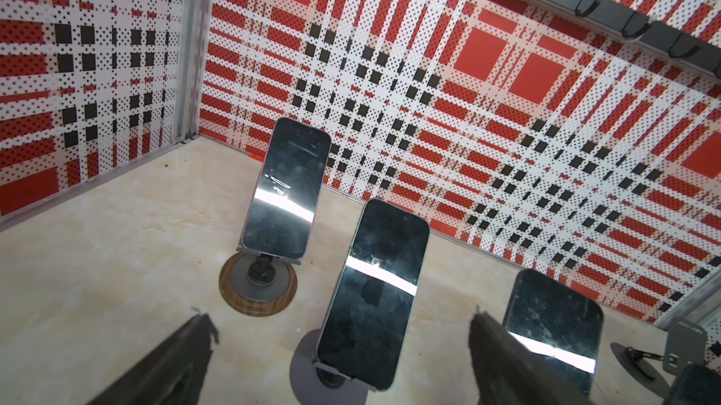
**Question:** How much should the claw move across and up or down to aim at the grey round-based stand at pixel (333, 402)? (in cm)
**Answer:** 0.4cm to the left / 20.8cm down.

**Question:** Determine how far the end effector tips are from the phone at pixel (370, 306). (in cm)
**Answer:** About 16.4cm.

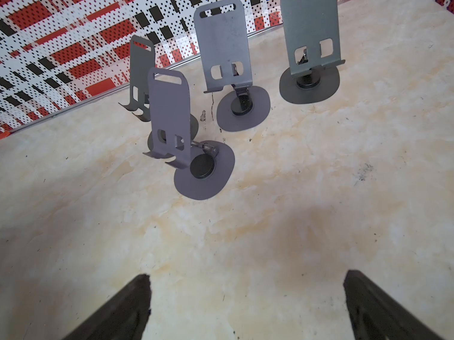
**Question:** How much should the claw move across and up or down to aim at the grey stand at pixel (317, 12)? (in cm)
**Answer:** 7.7cm to the right / 13.6cm up.

